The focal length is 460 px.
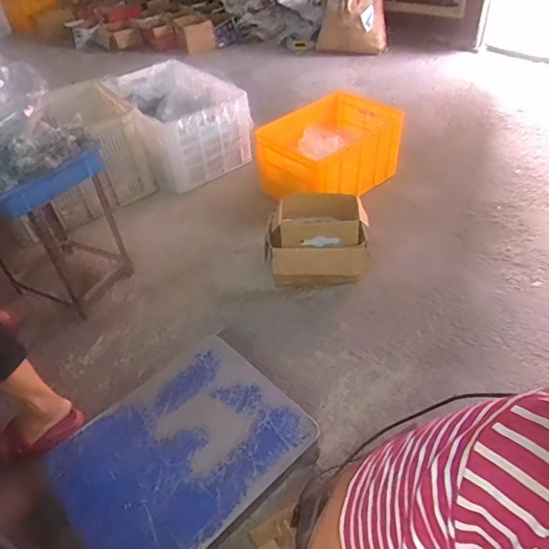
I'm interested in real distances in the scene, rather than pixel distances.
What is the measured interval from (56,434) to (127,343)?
0.325 meters

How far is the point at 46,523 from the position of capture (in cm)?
93.4

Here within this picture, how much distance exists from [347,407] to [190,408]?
386mm

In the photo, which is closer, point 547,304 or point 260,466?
point 260,466

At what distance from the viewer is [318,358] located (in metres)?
1.291

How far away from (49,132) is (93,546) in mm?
890

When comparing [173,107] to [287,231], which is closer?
[287,231]

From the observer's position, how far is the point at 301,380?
1.251 meters

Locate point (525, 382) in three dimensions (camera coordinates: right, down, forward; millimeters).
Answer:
(640, 274, 1183)

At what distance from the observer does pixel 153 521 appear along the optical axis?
906mm

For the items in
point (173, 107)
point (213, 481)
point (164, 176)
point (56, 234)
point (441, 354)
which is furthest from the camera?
point (173, 107)

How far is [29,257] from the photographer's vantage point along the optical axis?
146.2 cm

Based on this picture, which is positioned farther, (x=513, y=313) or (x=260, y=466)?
(x=513, y=313)

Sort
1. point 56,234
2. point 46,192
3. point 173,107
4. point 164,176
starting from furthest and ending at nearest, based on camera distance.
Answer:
point 173,107, point 164,176, point 56,234, point 46,192

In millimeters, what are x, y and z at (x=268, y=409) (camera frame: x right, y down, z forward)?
(-14, 307, 1055)

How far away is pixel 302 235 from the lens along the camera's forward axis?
1376 mm

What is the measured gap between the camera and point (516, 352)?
48.73 inches

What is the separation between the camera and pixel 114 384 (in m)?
1.302

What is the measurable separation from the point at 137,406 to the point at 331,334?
1.814ft

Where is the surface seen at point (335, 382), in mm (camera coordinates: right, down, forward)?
(160, 284, 1225)

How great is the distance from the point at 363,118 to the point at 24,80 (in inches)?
49.29

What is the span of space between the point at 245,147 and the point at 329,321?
1.009 meters

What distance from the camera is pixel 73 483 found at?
3.226ft
